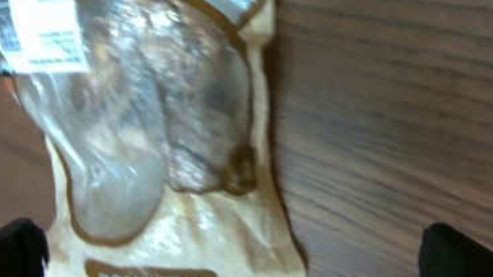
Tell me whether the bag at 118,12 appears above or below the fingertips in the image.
Above.
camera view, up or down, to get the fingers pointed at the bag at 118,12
Up.
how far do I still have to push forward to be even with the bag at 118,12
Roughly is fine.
94 mm.
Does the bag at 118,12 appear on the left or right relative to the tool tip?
Left.
